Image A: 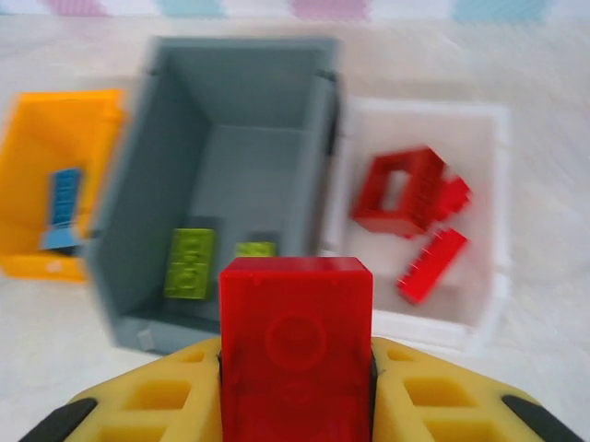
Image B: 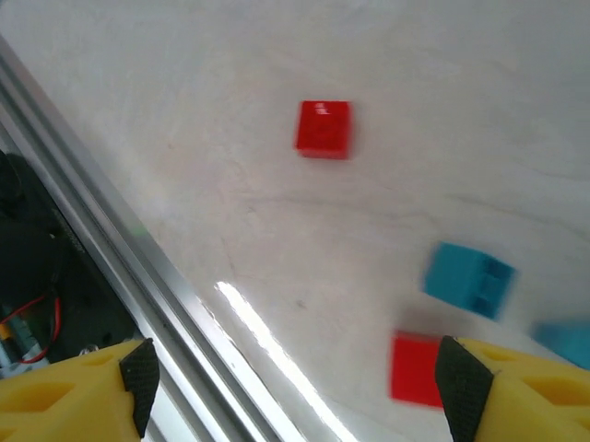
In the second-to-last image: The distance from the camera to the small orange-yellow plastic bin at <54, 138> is 0.383 meters.
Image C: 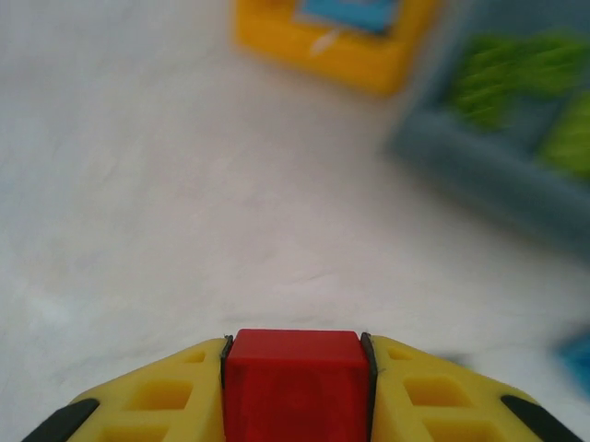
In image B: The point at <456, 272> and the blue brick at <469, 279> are 0.009 meters apart.
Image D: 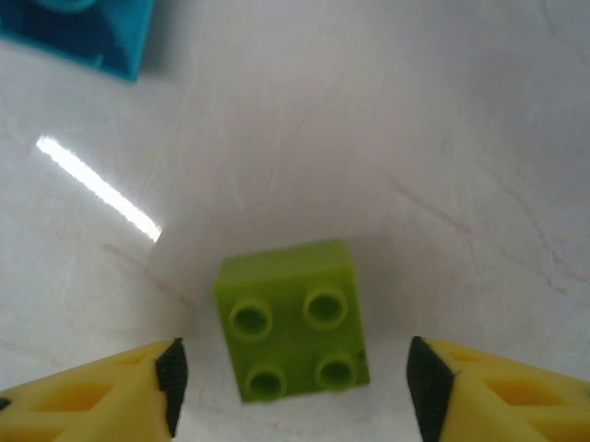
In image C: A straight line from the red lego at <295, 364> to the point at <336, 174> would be 0.200 meters long.
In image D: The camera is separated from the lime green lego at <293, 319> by 0.080 meters.
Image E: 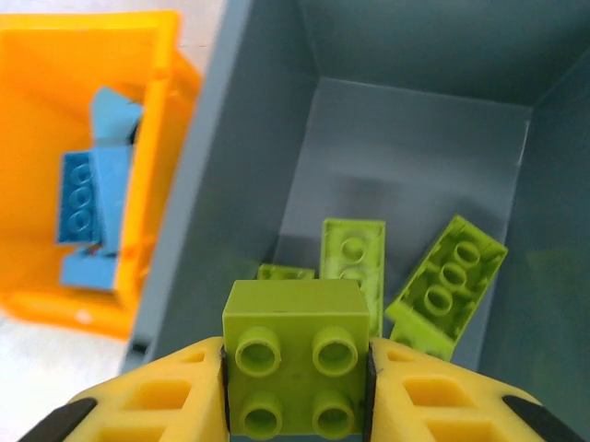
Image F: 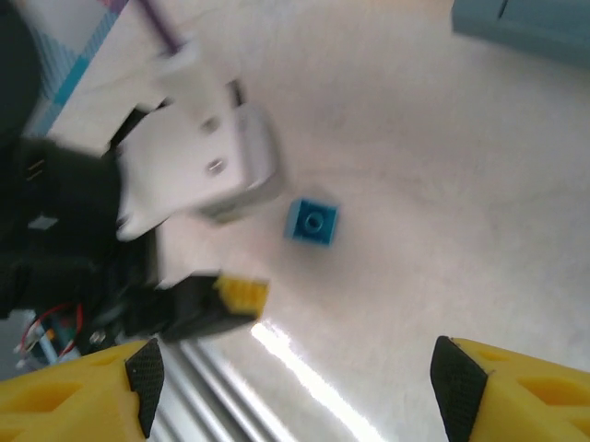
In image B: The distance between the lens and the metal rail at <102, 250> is 0.279 meters.
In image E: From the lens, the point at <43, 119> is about 0.230 meters away.
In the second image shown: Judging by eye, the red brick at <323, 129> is 0.223 meters from the camera.
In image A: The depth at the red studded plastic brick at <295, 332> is 0.075 meters.
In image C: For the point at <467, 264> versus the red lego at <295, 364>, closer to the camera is the red lego at <295, 364>.
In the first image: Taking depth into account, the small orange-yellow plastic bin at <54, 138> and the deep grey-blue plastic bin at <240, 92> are 0.215 meters apart.
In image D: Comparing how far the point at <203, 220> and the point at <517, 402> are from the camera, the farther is the point at <203, 220>.
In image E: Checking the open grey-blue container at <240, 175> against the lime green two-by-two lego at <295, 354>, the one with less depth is the lime green two-by-two lego.
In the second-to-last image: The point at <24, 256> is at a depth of 0.228 meters.
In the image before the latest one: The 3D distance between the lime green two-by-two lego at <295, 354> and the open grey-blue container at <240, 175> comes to 0.091 meters.
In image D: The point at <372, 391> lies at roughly 0.107 meters from the camera.
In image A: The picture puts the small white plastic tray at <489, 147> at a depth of 0.265 meters.
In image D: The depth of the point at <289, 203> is 0.093 meters.
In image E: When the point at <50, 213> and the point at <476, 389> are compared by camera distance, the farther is the point at <50, 213>.
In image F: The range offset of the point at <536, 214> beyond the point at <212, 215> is 0.073 meters.
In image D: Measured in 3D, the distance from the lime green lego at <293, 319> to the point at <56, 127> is 0.074 meters.
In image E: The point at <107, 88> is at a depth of 0.235 meters.
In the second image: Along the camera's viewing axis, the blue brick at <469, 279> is 0.184 meters out.
